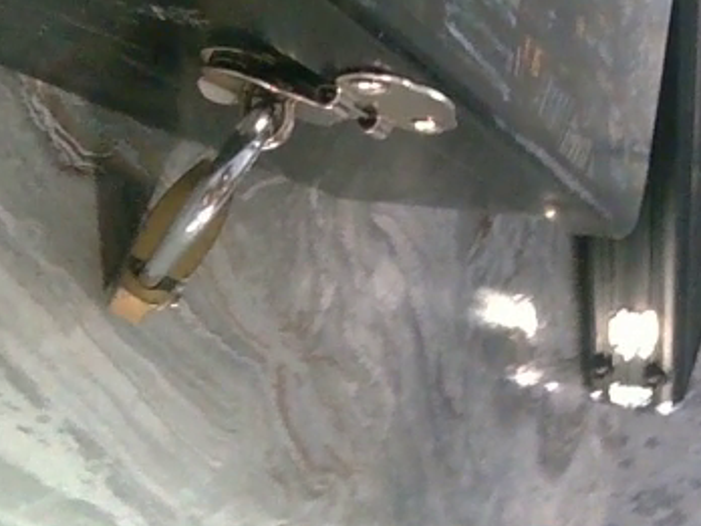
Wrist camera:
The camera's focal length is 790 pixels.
Prompt: Which one's further back, the silver hasp seen at (315, 97) or pixel (571, 144)?
Response: pixel (571, 144)

Prompt: What distance is pixel (438, 236) from the camera at? (Unit: centimeters)
Response: approx. 29.6 cm

Prompt: Find the distance between pixel (139, 275) and the camera. (Unit: centimeters)
Response: approx. 15.0 cm

Prompt: dist the silver hasp seen at (315, 97) to the padlock seen at (146, 285)? (Unit: centimeters)
Response: approx. 6.2 cm

Prompt: I want to know how far the padlock seen at (146, 285) is from the camera. (Unit: centimeters)
Response: approx. 15.0 cm

